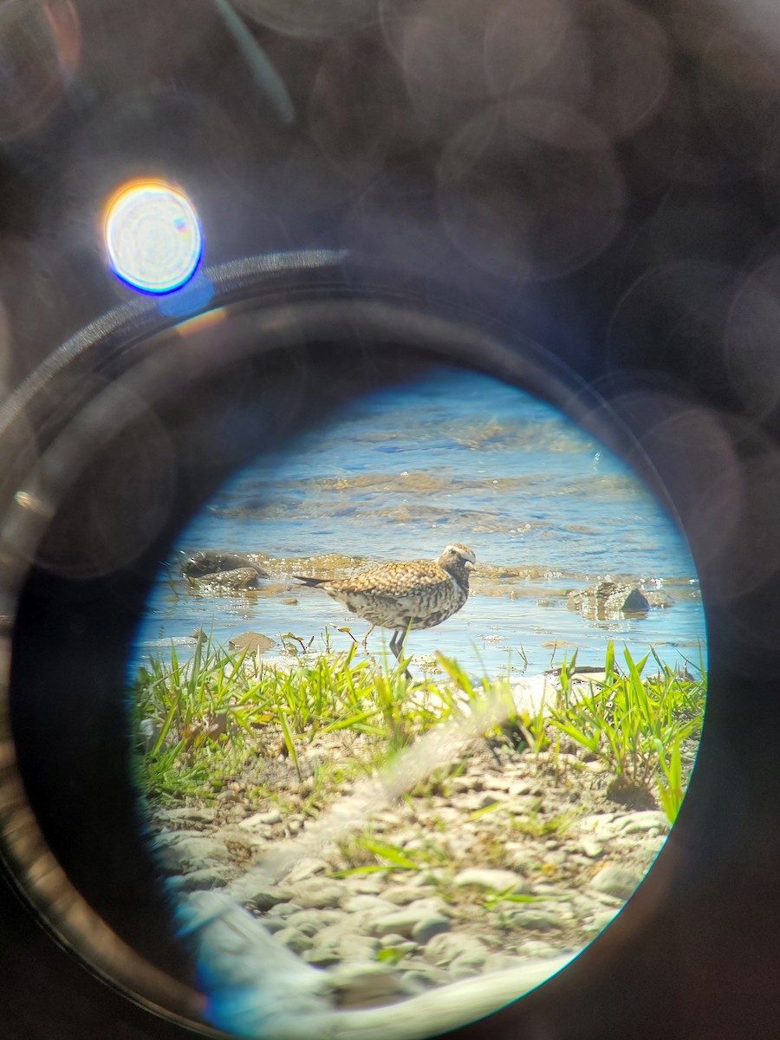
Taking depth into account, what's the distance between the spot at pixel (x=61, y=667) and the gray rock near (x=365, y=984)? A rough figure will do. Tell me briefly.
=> 547 millimeters
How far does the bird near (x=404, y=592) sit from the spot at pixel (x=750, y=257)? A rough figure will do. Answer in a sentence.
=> That's roughly 553 millimeters.
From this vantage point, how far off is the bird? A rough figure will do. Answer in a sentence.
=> It's about 1061 millimeters away.
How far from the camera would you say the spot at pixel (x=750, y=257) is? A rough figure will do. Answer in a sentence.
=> It's roughly 929 millimeters from the lens.
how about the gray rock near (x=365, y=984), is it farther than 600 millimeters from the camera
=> yes
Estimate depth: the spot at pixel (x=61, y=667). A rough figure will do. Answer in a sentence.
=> The spot at pixel (x=61, y=667) sits about 1079 millimeters away.
